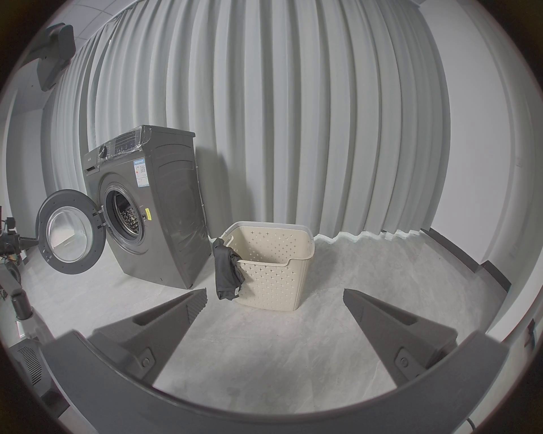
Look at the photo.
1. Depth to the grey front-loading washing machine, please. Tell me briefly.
Roughly 50.5 cm.
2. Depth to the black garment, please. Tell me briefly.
Roughly 50.4 cm.
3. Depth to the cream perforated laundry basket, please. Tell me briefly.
Roughly 51.9 cm.
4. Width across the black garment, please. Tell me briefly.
Roughly 9.2 cm.
